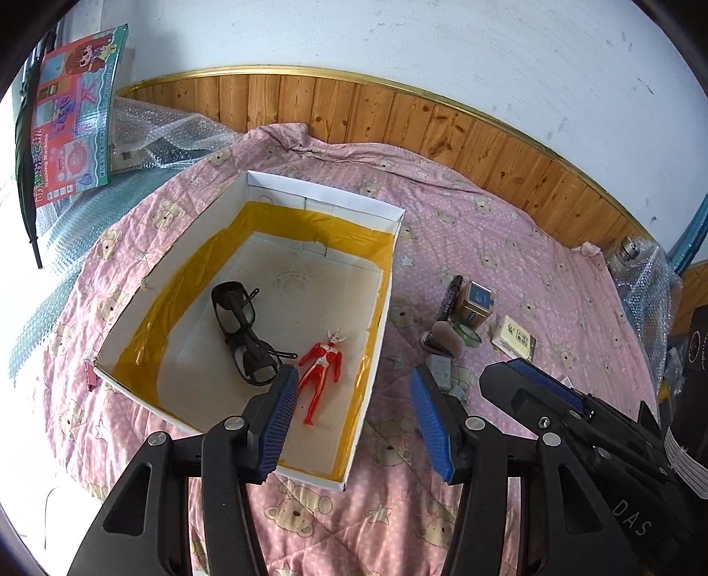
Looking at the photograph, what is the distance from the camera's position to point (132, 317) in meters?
0.19

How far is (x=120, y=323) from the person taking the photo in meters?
0.17

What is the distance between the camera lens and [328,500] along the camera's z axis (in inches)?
8.82

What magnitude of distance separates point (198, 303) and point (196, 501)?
239mm

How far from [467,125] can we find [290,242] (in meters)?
0.48

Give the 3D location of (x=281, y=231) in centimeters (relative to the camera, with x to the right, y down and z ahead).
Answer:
(-11.0, -10.4, 39.1)

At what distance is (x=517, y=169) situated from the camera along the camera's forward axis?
1.731 ft

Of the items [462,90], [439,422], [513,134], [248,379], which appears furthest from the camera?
[513,134]

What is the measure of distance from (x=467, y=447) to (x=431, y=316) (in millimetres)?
327

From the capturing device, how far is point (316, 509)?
21.4cm

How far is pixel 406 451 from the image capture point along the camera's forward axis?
0.868 feet

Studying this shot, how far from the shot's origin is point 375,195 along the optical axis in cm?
53.1

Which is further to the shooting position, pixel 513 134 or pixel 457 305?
pixel 513 134

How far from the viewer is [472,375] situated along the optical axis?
343 millimetres

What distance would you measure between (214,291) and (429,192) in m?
0.50

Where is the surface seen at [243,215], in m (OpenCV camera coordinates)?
(-0.160, -0.122, 0.355)

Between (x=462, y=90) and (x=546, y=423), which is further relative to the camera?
(x=462, y=90)

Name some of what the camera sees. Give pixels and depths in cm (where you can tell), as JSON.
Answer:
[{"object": "white box", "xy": [325, 205], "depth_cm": 34.1}, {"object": "marker", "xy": [447, 301], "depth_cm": 39.4}, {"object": "small red clip", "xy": [91, 375]}, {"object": "wooden panel", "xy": [398, 115], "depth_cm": 51.0}, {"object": "colourful toy carton", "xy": [71, 120]}]
